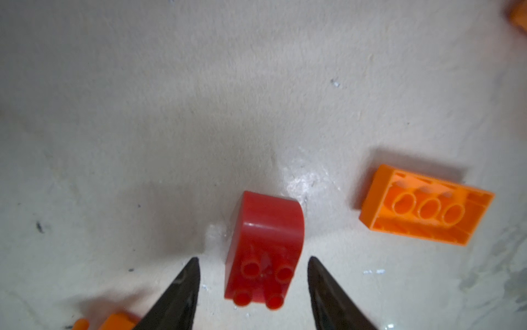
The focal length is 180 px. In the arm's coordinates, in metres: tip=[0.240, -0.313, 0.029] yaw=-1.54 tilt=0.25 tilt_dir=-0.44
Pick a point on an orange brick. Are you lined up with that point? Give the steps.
Orange brick: pixel (412, 205)
Spot straight below the gripper: (254, 264)
Gap right in the image ≈ 0.083 m
Gap up in the image ≈ 0.027 m
Image right, in the arm's axes = (cos(yaw), sin(yaw)) = (cos(-1.54), sin(-1.54)) = (0.031, -1.000)
Image up, in the arm's axes = (-sin(yaw), cos(yaw)) = (1.000, 0.031)
Move = gap right * image right + gap up * image up = 0.083 * (0.031, -1.000) + 0.027 * (1.000, 0.031) = (0.030, -0.082) m
Target = tip + move = (0.240, -0.313) + (0.030, -0.082) = (0.270, -0.395) m
Length of the move = sqrt(0.030^2 + (-0.082)^2) = 0.087 m
Lined up (within 0.02 m)? 0.087 >= 0.02, so no
